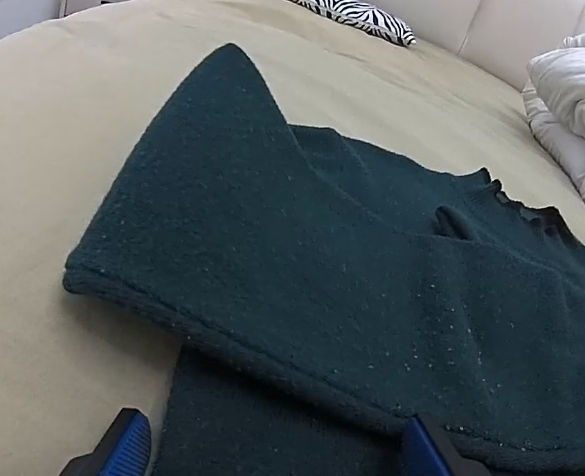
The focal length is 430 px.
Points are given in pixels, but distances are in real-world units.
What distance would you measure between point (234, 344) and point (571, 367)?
16.1 centimetres

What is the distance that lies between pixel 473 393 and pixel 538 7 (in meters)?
1.80

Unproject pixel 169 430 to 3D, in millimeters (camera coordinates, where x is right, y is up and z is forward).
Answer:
(-33, -51, 103)

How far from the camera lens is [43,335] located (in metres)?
0.12

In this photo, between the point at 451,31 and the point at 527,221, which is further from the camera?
the point at 451,31

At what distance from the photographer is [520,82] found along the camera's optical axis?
4.902 feet

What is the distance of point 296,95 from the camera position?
0.38 m

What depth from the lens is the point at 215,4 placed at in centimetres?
73.1

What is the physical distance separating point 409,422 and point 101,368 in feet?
0.31

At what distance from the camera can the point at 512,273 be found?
196mm

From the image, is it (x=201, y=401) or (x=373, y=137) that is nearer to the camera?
(x=201, y=401)

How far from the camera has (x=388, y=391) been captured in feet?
0.42

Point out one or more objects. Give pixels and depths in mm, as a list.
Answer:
- zebra-print pillow (330, 5): 1171 mm
- dark green sweater (344, 323): 145 mm

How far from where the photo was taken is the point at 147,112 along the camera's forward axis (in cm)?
25.9

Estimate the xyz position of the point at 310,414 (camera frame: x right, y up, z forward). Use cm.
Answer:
(0.6, -5.3, 12.0)

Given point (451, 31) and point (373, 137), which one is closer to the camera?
point (373, 137)

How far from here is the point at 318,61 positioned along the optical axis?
540mm

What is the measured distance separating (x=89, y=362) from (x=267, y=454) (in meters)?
0.06
